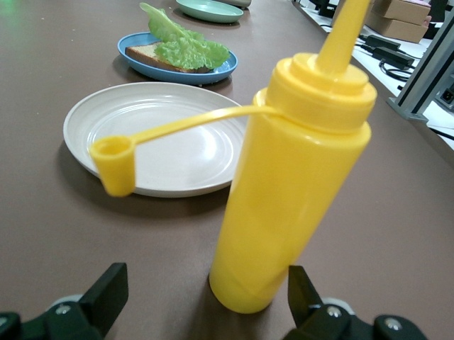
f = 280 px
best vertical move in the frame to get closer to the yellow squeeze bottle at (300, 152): up
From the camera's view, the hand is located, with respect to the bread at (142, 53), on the right.
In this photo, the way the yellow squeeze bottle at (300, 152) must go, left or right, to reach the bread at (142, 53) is left.
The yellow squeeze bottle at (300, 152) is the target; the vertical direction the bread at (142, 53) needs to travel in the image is down.
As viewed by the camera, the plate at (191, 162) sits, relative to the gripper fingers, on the left.
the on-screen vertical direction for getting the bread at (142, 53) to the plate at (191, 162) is down
